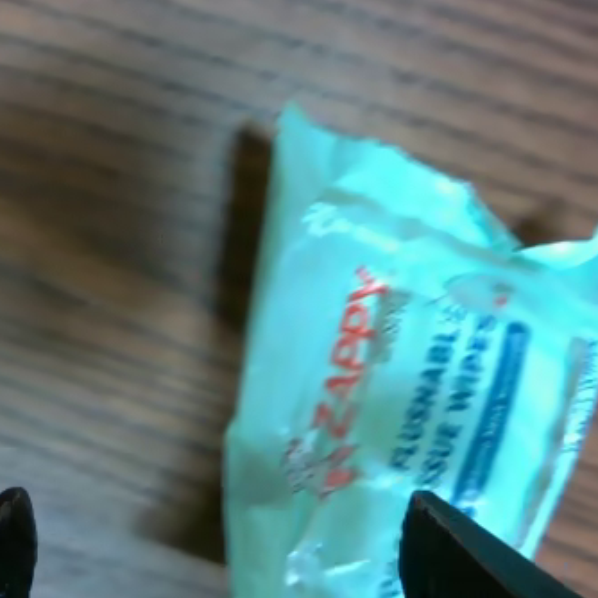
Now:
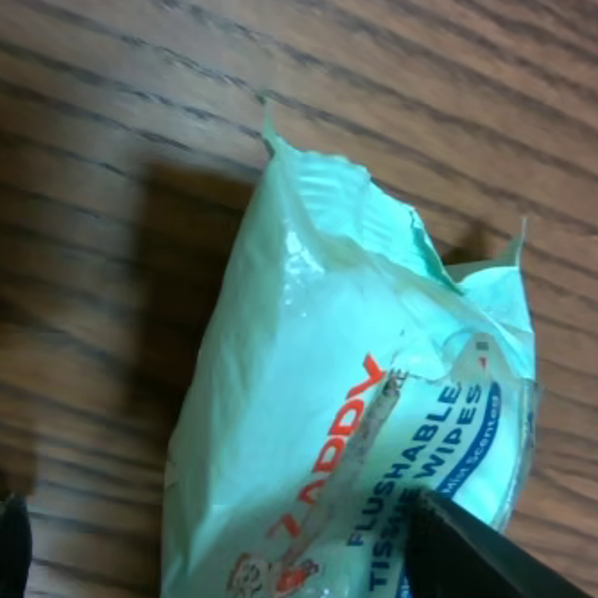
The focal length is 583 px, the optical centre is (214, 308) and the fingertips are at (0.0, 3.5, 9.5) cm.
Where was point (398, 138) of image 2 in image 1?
[490, 136]
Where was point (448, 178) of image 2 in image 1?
[539, 168]
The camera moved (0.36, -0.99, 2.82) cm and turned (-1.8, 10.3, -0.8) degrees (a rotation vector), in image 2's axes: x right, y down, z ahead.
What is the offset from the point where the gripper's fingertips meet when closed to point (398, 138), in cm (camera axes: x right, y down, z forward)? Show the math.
Match in image 1: (490, 136)
Lens distortion: small
With the camera's turn undone = (490, 136) rotated by (1.8, -10.3, 0.8) degrees = (375, 131)
Shift in x = 375 - 398 = -23 px
Pixels from centre = 375 - 214 = 161 px
Depth = (focal length * move right - pixels from centre * move ahead) / shift = (583 * 0.36 - 161 * 2.82) / (-23) = (209.88 - 454.02) / (-23) = -244.14 / (-23) = 10.6 cm
Right of the camera = (x - centre x) * depth / focal length = (398 - 214) * 10.6 / 583 = 3.3 cm
Down from the camera = (y - centre y) * depth / focal length = (138 - 308) * 10.6 / 583 = -3.1 cm
Offset = (right, down, depth) - fingertips = (3.3, -3.1, 10.6) - (0.0, 3.5, 9.5) = (3.3, -6.6, 1.1) cm
Between the fingers? no
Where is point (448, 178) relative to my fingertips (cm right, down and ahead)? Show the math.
Match in image 1: (539, 168)
Lens distortion: small
With the camera's turn undone = (539, 168) rotated by (1.8, -10.3, 0.8) degrees = (417, 164)
Shift in x = 417 - 448 = -31 px
Pixels from centre = 417 - 214 = 203 px
Depth = (focal length * move right - pixels from centre * move ahead) / shift = (583 * 0.36 - 203 * 2.82) / (-31) = (209.88 - 572.46) / (-31) = -362.58 / (-31) = 11.7 cm
Right of the camera = (x - centre x) * depth / focal length = (448 - 214) * 11.7 / 583 = 4.7 cm
Down from the camera = (y - centre y) * depth / focal length = (178 - 308) * 11.7 / 583 = -2.6 cm
Offset = (right, down, depth) - fingertips = (4.7, -2.6, 11.7) - (0.0, 3.5, 9.5) = (4.7, -6.1, 2.2) cm
Between the fingers? no
